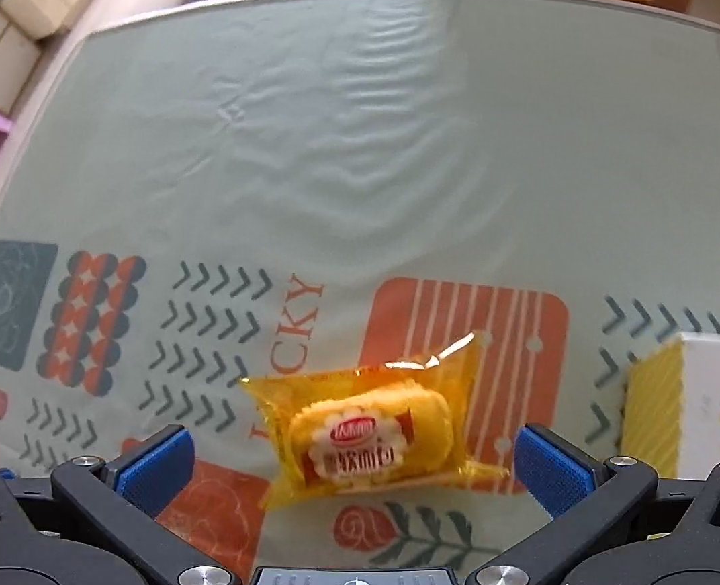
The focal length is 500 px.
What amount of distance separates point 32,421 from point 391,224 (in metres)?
0.280

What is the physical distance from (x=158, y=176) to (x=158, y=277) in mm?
79

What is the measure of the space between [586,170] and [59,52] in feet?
7.567

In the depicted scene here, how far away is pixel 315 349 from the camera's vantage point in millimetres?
263

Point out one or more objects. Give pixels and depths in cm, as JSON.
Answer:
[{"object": "patterned tablecloth", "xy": [361, 158], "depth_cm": 29.4}, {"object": "yellow wrapped bread snack", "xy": [368, 437], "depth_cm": 20.5}]

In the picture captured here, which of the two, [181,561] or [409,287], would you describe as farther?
[409,287]

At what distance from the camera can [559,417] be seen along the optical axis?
0.740 feet

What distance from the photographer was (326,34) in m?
0.337

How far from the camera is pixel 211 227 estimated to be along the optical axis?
30.3 centimetres

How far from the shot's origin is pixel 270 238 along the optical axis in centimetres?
29.1

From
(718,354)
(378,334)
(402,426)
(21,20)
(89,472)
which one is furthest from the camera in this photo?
(21,20)

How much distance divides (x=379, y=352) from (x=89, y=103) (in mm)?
345

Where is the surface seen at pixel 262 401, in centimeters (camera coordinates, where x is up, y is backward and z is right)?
(-5.1, -22.8, -4.5)

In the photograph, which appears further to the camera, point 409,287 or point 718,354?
point 409,287

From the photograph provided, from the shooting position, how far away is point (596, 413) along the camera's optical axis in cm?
22.2

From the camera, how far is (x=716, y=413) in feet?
0.477

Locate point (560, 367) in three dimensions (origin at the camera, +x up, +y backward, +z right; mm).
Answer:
(-36, -233, 99)

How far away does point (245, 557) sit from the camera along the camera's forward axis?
9.28 inches
